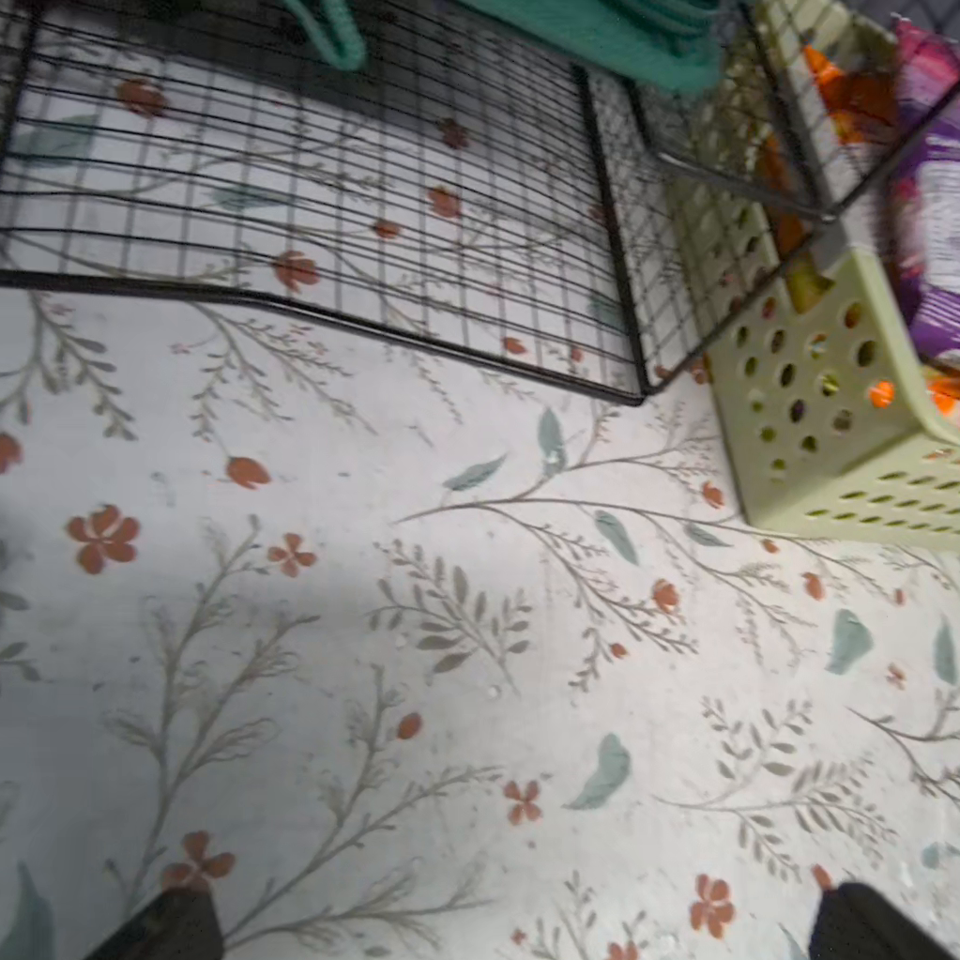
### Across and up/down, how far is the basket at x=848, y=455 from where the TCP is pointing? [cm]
right by 11.5 and up by 2.1

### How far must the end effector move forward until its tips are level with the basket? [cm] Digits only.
14.2

